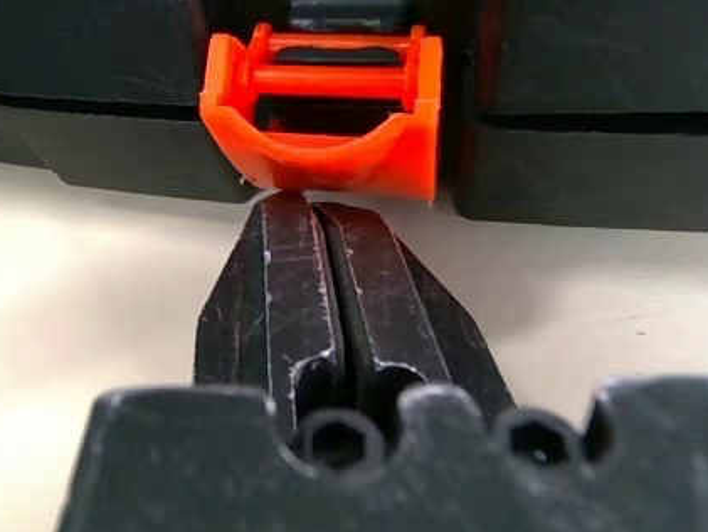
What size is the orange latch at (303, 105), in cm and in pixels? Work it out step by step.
Real span ≈ 2.9 cm
Opposite edges: (200, 100), (437, 113)
Apparent span = √((437 − 200)² + (113 − 100)²) = 237 px
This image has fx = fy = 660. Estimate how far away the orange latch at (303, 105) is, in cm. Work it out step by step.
Depth = focal length × real span / apparent span = 660 × 2.9 / 237 = 8.1 cm
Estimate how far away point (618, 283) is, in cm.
10.3
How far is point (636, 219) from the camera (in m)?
0.106
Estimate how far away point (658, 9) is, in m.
0.070
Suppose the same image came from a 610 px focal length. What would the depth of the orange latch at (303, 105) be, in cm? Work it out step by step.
Depth = focal length × real span / apparent span = 610 × 2.9 / 237 = 7.5 cm
